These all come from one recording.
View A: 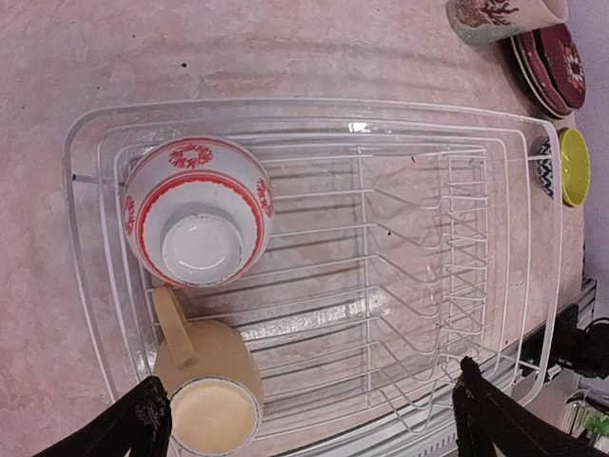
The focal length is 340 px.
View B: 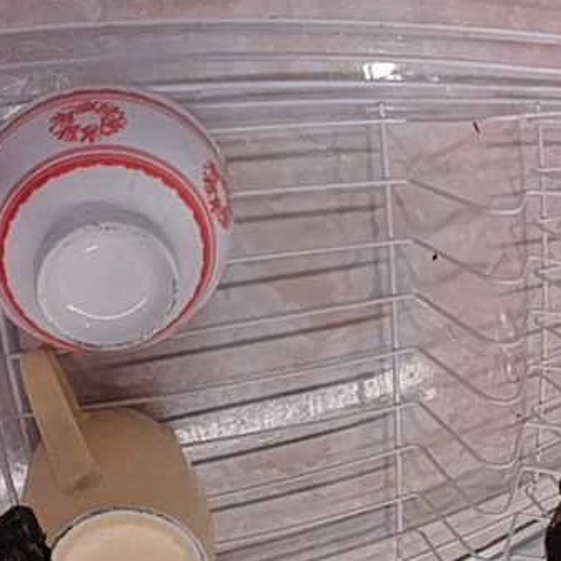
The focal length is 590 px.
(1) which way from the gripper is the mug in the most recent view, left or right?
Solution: Left.
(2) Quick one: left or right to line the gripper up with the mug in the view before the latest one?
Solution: Left.
